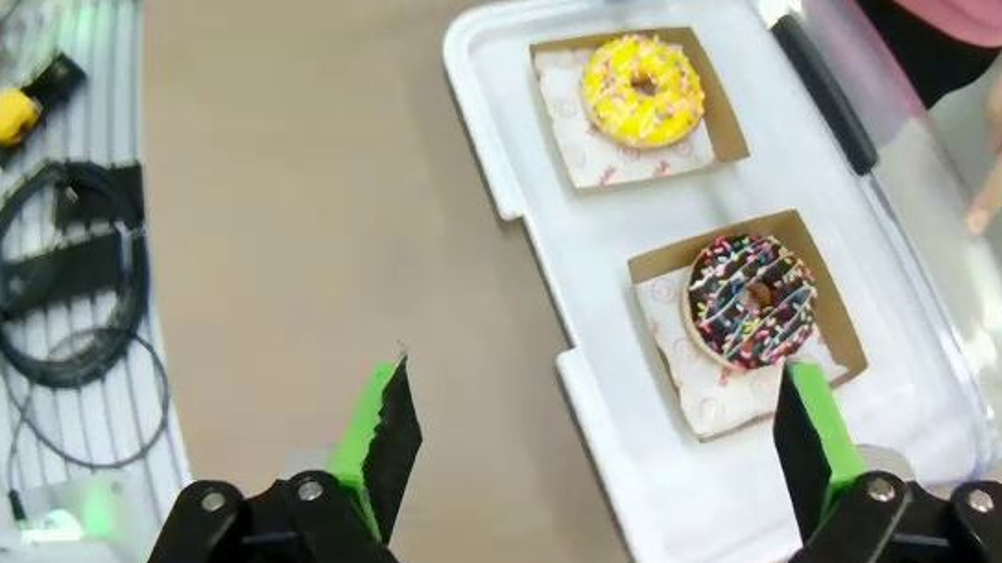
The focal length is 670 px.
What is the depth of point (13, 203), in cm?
51.9
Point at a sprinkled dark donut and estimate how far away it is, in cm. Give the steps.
Position in the image: (751, 298)
Opposite edges: (698, 259), (800, 344)
Span in pixels = √((800 − 698)² + (344 − 259)²) = 133 px
True span ≈ 9.2 cm
Distance = focal length × true span ÷ span in pixels = 670 × 9.2 ÷ 133 = 46.3 cm
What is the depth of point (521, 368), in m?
0.428
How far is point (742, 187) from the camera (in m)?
0.514
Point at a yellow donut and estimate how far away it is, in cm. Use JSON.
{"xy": [641, 85], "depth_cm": 52.0}
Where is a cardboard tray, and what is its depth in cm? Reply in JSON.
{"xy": [731, 148], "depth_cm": 50.1}
